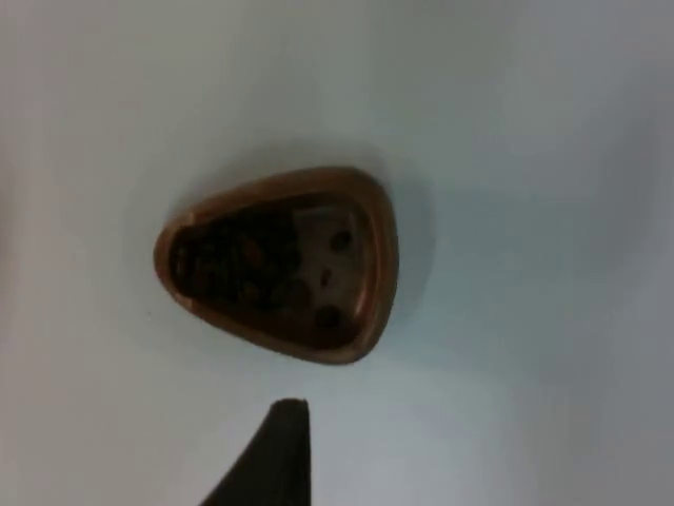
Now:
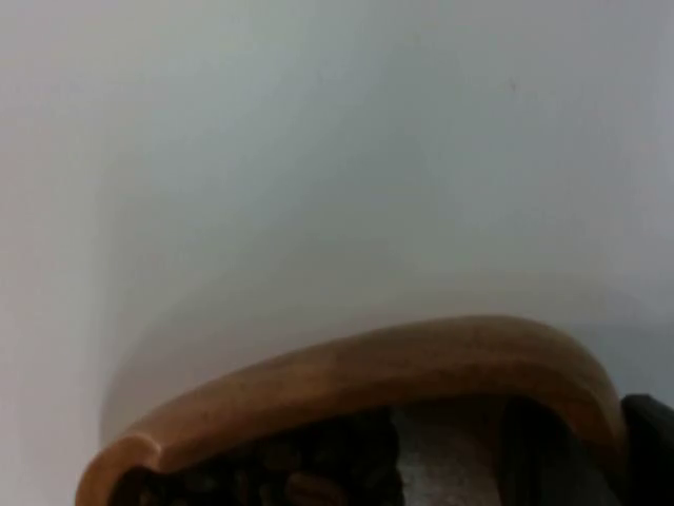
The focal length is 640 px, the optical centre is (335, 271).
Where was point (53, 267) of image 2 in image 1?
[163, 138]
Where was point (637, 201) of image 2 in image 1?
[435, 108]
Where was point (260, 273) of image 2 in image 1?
[260, 142]
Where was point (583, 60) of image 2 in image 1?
[408, 41]
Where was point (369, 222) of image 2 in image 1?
[311, 117]
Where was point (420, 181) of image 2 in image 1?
[335, 98]
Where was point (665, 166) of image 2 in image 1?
[447, 91]
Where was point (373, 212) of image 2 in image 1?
[313, 112]
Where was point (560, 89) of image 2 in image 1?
[398, 55]
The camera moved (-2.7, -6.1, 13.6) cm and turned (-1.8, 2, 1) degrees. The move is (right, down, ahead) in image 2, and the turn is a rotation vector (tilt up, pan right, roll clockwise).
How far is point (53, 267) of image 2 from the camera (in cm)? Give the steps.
In image 1: (163, 138)
Lens distortion: small
Without the rotation = (163, 138) rotated by (1.8, -2, -1) degrees = (135, 119)
Disparity in y = 119 - 267 = -148 px
Pixels from centre = 119 - 271 = -152 px
Depth = (focal length × move down - pixels from centre × move ahead) / disparity = (640 × (-6.1) - (-152) × 13.6) / (-148) = (-3904 - (-2067.2)) / (-148) = -1836.8 / (-148) = 12.4 cm
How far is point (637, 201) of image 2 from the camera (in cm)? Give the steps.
In image 1: (435, 108)
Lens distortion: small
Without the rotation = (435, 108) rotated by (1.8, -2, -1) degrees = (410, 86)
Disparity in x = 410 - 637 = -227 px
Pixels from centre = 410 - 335 = 75 px
Depth = (focal length × move right - pixels from centre × move ahead) / disparity = (640 × (-2.7) - 75 × 13.6) / (-227) = (-1728 - 1020) / (-227) = -2748 / (-227) = 12.1 cm
